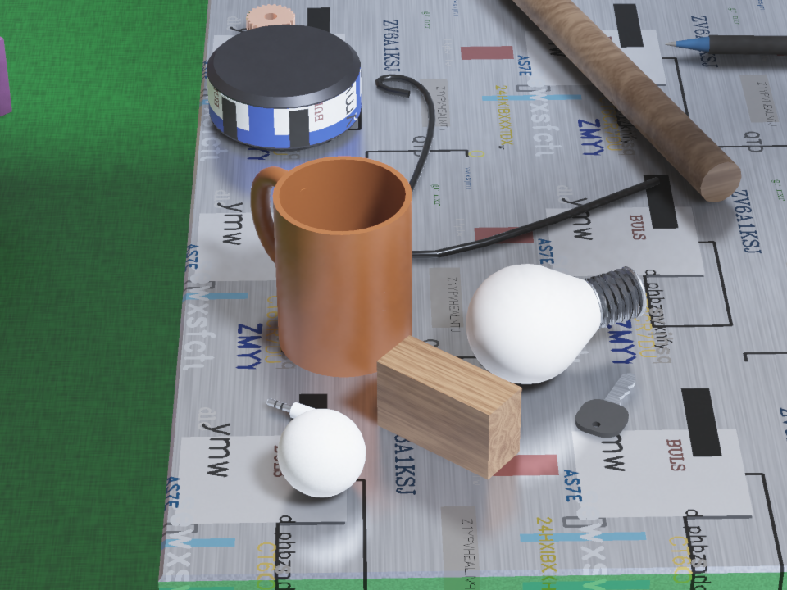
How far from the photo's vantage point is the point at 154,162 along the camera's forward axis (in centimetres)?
246.9

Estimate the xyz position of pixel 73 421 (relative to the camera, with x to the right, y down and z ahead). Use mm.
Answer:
(-280, 111, 2143)

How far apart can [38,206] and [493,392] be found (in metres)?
1.362

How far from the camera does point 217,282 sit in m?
1.243

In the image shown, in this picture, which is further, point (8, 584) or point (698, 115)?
point (8, 584)

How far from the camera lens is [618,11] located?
1458 millimetres

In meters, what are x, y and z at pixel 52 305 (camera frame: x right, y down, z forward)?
(-0.318, 0.010, 2.279)

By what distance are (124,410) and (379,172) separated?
1.016 meters

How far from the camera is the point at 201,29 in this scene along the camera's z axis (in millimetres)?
2678

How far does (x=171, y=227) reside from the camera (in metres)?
2.378

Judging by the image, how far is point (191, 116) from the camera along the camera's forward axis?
8.324 feet

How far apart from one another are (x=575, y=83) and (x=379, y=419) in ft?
1.058

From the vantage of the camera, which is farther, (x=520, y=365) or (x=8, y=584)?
(x=8, y=584)

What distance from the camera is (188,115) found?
8.332ft

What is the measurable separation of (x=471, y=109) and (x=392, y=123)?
0.047m

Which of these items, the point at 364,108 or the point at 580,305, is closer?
the point at 580,305

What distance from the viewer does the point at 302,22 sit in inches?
57.08
